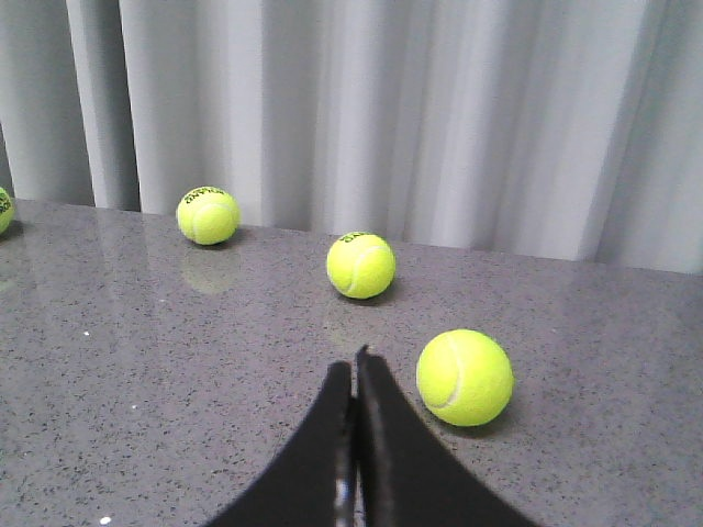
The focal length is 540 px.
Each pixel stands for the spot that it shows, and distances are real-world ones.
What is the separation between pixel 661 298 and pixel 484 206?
21.2 cm

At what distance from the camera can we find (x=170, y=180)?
691mm

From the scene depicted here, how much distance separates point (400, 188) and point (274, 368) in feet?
1.072

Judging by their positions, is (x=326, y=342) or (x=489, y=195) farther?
(x=489, y=195)

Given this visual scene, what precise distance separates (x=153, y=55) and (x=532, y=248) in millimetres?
508

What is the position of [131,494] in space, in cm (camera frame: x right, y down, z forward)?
(-12.6, 14.1, 31.7)

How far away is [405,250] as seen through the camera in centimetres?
64.8

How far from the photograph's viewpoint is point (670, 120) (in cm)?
60.6

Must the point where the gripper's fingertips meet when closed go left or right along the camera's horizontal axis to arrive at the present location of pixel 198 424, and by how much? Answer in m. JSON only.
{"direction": "left", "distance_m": 0.105}

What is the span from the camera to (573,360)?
0.465m

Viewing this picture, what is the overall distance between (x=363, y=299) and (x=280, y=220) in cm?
20.6

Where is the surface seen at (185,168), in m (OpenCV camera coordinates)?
(-0.208, -0.105, 0.692)

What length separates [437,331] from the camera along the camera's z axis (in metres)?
0.493

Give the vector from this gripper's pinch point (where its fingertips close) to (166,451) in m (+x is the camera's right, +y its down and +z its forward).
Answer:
(-0.119, 0.096, 0.231)

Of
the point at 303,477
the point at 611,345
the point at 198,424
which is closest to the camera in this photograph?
the point at 303,477

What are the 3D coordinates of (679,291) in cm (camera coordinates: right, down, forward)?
(36.2, 4.4, 59.6)

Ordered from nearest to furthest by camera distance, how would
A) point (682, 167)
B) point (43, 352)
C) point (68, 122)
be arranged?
point (43, 352) < point (682, 167) < point (68, 122)

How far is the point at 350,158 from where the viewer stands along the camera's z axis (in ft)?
2.120

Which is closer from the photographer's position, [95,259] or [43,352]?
[43,352]

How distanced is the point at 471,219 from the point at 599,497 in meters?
0.376

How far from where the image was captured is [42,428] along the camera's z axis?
1.174ft

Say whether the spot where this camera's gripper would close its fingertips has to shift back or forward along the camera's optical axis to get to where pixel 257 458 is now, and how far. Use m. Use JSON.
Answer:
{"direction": "forward", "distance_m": 0.230}

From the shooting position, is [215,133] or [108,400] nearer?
[108,400]

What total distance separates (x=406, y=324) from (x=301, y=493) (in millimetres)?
438

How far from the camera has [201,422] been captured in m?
0.372

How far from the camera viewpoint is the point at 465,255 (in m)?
0.649

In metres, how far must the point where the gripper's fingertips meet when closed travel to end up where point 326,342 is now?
0.353
